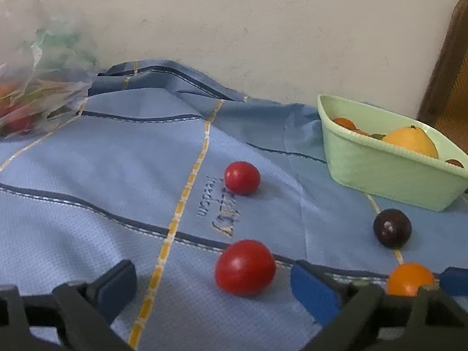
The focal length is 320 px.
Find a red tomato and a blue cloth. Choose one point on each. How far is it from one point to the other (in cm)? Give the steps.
Red tomato: pixel (245, 267), depth ≈ 14.9 cm
Blue cloth: pixel (38, 197), depth ≈ 19.8 cm
Difference in the image plane ≈ 14.2 cm
Depth difference = 19.8 - 14.9 = 4.9 cm
Total distance = √(difference in the image plane² + depth difference²) = √(14.2² + 4.9²) = 15.0 cm
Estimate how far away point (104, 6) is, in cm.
34.1
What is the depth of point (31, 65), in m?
0.277
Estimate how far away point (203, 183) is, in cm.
24.5
